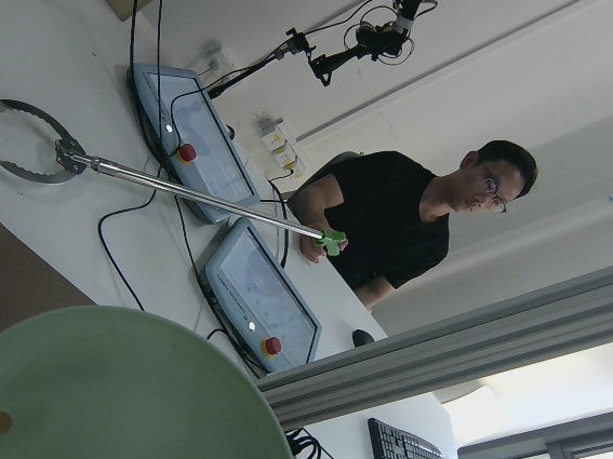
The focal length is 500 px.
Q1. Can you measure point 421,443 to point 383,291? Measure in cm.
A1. ~51.8 cm

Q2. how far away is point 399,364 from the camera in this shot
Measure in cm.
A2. ~45.1 cm

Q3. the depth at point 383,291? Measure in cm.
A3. ~170.3 cm

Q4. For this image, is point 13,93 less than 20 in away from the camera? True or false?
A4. False

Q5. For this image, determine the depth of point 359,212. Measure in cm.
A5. ~155.1 cm

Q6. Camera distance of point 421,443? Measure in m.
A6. ~1.340 m

